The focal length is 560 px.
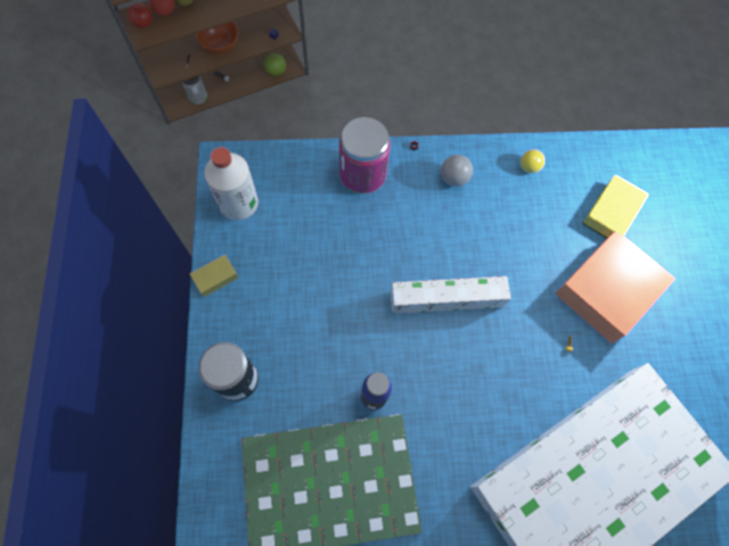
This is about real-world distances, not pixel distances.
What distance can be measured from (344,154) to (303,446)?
1.534 feet

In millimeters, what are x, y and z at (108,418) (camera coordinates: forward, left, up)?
(962, 442, -251)

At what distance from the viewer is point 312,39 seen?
2.203 meters

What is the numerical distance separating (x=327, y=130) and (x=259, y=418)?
1.410m

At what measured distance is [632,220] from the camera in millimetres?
968

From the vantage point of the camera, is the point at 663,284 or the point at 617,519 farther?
the point at 663,284

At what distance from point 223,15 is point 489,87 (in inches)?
39.67

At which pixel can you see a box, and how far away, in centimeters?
(449, 295), 89.2 centimeters

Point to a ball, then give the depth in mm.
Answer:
[532, 160], 998 mm

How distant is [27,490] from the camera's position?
708mm

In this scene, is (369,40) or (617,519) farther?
(369,40)

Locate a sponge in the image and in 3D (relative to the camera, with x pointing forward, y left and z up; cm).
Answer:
(615, 208), at (97.4, -43.9, 11.3)

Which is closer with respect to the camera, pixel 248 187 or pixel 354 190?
pixel 248 187

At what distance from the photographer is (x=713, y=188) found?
1.035 metres

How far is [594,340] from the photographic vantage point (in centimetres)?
92.3

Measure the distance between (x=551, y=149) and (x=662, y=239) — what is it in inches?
10.05

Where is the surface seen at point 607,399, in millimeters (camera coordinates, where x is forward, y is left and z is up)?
(834, -364, -190)

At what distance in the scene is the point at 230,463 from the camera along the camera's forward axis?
0.836m

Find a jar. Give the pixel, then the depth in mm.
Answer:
(363,155), 896 mm

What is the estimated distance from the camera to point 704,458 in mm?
808

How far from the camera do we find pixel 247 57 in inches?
76.04
